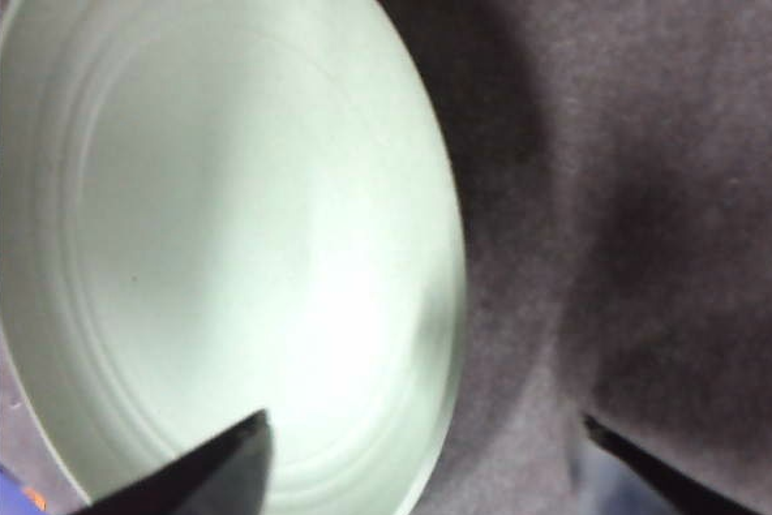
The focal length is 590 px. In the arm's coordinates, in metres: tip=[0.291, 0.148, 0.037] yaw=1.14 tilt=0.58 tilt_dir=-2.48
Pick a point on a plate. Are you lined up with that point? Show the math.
Plate: at (191, 261)
Spot straight below the gripper: (438, 415)
Gap right in the image ≈ -0.100 m
Gap up in the image ≈ 0.035 m
Image right, in the arm's axes = (cos(yaw), sin(yaw)) = (cos(1.14), sin(1.14)) = (0.418, 0.909)
Image up, in the arm's axes = (-sin(yaw), cos(yaw)) = (-0.909, 0.418)
Move = gap right * image right + gap up * image up = -0.100 * (0.418, 0.909) + 0.035 * (-0.909, 0.418) = (-0.074, -0.076) m
New position = tip + move = (0.291, 0.148) + (-0.074, -0.076) = (0.217, 0.072) m
Length of the move = sqrt((-0.074)^2 + (-0.076)^2) = 0.106 m
Lined up (within 0.02 m)? 0.106 >= 0.02, so no
